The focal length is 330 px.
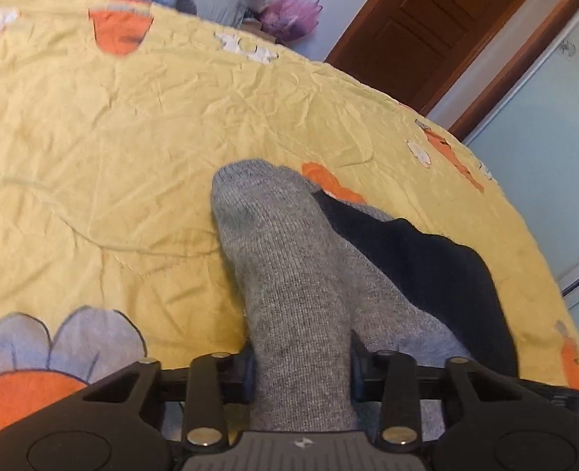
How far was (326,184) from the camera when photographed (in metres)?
0.286

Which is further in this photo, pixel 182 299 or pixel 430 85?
pixel 430 85

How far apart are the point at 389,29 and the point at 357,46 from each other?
0.258m

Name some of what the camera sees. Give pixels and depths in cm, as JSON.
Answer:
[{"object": "brown door", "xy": [431, 29], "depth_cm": 181.9}, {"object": "yellow bedspread", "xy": [84, 140], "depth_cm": 18.7}, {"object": "pale sliding panel", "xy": [573, 162], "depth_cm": 75.8}]

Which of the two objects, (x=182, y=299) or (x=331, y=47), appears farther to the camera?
(x=331, y=47)

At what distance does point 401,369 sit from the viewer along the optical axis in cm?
8.6

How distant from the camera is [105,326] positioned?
12.4 cm

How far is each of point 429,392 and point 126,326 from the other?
0.122 metres

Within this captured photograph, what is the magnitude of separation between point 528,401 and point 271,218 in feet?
0.436

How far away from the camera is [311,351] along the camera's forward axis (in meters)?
0.112

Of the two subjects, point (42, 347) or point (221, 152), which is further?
point (221, 152)

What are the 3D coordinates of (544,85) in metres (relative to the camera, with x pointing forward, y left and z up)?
(0.890, -0.957, 0.597)

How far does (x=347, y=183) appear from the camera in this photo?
0.306 metres

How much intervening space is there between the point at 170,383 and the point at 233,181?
0.126 meters

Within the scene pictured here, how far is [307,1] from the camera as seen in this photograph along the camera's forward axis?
1506mm

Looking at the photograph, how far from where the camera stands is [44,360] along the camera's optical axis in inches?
3.93

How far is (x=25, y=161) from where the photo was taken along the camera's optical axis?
0.152 meters

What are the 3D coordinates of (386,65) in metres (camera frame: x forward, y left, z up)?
(2.055, -0.666, 1.204)
